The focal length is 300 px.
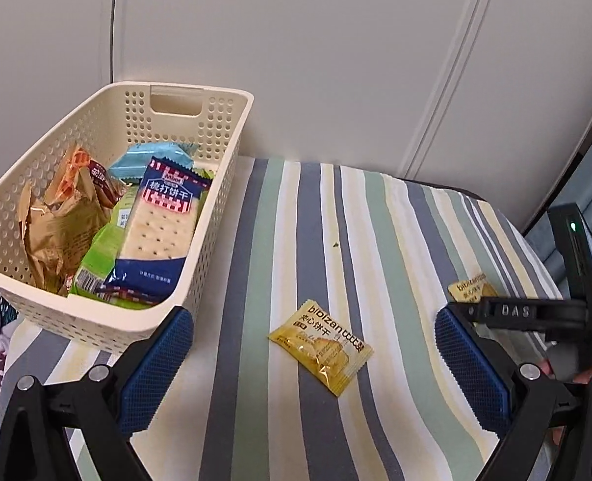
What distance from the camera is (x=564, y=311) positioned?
140 mm

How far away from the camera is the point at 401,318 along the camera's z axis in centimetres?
27.1

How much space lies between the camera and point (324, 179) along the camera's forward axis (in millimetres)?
399

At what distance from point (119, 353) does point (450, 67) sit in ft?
1.578

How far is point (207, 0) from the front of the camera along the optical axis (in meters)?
0.240

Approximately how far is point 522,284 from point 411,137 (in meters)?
0.274

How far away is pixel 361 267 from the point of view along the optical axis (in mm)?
309

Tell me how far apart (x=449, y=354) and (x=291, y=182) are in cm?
31.3

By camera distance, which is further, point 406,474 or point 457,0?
point 457,0

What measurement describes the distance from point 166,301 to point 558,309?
0.778ft

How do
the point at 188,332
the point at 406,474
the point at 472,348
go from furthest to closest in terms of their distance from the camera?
the point at 406,474
the point at 188,332
the point at 472,348

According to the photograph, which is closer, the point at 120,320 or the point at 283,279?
the point at 120,320

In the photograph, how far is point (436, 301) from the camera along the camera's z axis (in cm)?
29.3

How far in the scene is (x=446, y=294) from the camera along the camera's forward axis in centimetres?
30.3

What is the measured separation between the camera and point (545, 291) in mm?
339

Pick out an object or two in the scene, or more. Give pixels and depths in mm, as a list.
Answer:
- striped cushion (413, 246): 347 mm
- blue cracker pack (158, 227): 179 mm

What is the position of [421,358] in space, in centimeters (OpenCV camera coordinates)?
(11.3, 10.9, 24.4)

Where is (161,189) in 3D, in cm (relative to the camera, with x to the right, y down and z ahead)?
(-9.5, -3.4, 19.6)
